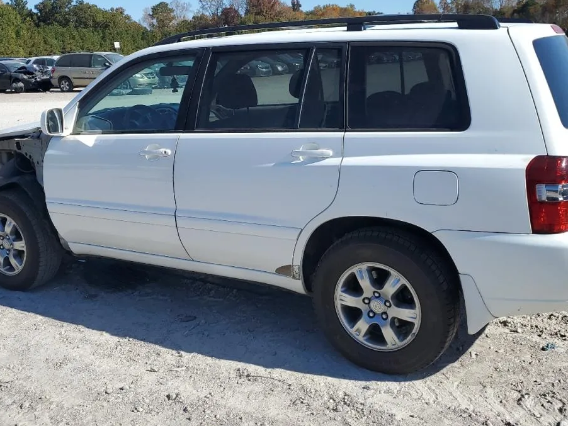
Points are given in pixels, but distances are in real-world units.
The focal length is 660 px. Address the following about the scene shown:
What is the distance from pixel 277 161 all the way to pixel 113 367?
1556 millimetres

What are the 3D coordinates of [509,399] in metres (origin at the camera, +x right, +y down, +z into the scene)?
(1.16, 0.96, 3.39)

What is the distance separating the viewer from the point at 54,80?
3118 centimetres

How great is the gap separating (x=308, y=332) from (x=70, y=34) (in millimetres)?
64108

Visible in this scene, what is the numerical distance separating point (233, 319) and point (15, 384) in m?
1.42

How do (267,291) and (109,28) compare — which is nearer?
(267,291)

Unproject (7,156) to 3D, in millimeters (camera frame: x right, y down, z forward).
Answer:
(-2261, -467, 5417)

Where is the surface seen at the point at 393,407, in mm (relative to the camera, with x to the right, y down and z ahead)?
(562, 997, 3397)

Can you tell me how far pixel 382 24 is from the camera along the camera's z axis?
403 centimetres

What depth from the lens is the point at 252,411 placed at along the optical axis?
134 inches

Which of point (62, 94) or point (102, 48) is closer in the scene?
point (62, 94)

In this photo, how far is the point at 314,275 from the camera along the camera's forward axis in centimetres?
383

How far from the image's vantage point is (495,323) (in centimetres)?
433

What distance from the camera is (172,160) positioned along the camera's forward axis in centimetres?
423

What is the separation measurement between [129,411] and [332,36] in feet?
7.74

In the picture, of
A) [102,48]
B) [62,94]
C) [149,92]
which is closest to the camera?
[149,92]

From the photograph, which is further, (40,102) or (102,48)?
(102,48)

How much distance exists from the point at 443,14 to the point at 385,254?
143cm

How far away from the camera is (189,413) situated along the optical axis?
342 cm

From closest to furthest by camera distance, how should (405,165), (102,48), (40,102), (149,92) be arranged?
1. (405,165)
2. (149,92)
3. (40,102)
4. (102,48)

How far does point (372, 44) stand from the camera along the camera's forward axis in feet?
12.1

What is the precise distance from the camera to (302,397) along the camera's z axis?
353 cm

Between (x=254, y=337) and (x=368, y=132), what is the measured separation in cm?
156
